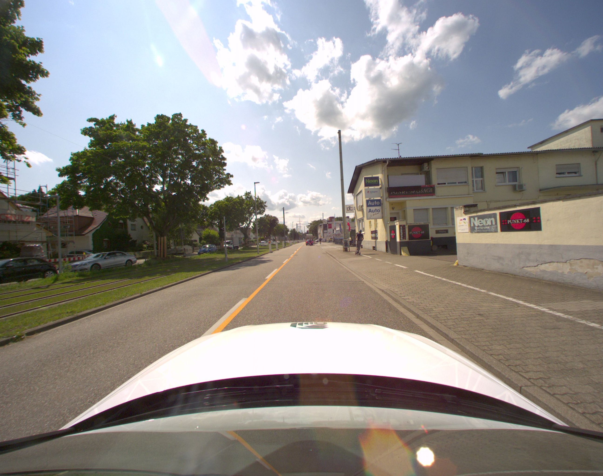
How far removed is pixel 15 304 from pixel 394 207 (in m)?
20.2

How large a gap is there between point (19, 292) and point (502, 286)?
16.5 m

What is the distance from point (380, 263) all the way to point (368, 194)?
8.12 meters

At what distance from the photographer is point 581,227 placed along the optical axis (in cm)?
493

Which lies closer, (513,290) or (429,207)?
(513,290)

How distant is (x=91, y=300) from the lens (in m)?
6.61

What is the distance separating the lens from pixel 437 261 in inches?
420

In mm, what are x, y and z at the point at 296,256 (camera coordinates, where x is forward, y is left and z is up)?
(20585, 811, -1754)

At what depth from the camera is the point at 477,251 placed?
8.00 metres

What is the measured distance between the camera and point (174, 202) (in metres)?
21.7

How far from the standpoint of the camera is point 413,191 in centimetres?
1754

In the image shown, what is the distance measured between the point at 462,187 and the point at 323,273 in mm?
15006

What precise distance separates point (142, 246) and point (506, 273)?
42.4 metres

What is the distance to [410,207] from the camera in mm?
17656

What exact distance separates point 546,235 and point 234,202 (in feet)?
126

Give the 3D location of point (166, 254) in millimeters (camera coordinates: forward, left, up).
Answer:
(23978, 14792, -1868)

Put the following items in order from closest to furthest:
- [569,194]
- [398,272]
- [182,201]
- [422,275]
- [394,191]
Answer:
1. [569,194]
2. [422,275]
3. [398,272]
4. [394,191]
5. [182,201]

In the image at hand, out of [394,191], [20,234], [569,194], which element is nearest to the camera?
[569,194]

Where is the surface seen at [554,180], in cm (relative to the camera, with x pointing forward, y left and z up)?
(1853, -2046, 453)

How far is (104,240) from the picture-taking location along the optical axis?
3227 cm

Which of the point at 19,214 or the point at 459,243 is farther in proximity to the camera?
the point at 19,214

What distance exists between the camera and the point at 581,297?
4310 millimetres
